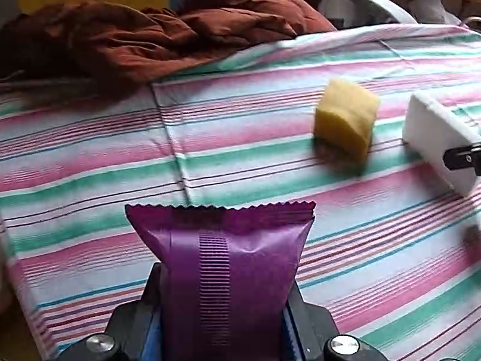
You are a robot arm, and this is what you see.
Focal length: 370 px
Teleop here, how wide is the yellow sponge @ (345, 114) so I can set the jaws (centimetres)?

5.3

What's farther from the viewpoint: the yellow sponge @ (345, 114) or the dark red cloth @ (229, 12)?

dark red cloth

